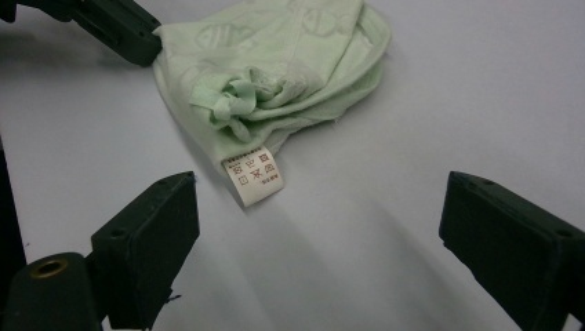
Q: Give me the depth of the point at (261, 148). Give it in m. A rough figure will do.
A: 0.14 m.
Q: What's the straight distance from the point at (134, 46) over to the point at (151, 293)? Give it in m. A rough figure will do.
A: 0.15 m.
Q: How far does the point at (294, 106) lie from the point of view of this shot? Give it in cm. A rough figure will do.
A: 14 cm.
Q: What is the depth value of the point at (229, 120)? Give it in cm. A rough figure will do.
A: 12 cm.
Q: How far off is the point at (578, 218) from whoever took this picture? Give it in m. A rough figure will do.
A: 0.12 m.
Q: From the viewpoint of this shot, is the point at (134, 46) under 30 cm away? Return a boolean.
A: True
